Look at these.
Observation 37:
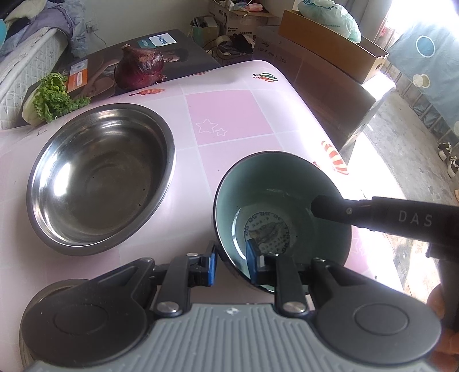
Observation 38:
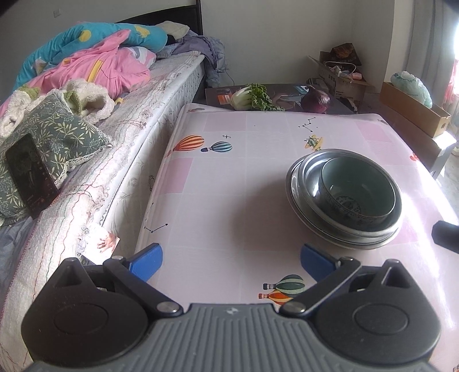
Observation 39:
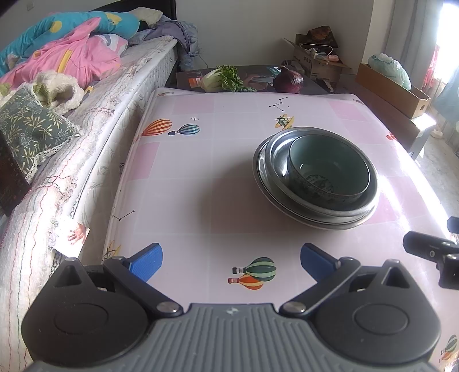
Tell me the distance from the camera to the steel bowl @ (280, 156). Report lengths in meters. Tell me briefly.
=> I'd say 0.28 meters.
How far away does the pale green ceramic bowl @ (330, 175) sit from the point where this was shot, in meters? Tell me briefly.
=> About 0.30 meters from the camera.
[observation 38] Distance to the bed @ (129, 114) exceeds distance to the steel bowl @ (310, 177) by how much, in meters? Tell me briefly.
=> About 0.19 meters.
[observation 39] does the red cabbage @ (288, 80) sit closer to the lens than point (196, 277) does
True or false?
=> False.
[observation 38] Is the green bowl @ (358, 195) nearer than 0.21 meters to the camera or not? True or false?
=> False.
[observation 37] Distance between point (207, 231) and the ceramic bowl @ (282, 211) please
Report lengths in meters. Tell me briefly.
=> Looks like 0.07 meters.
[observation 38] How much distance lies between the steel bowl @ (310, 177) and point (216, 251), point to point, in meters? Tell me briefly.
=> That's roughly 0.16 meters.
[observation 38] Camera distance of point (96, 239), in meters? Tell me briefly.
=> About 0.28 meters from the camera.
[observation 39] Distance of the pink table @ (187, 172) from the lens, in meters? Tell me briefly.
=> Estimated at 0.34 meters.
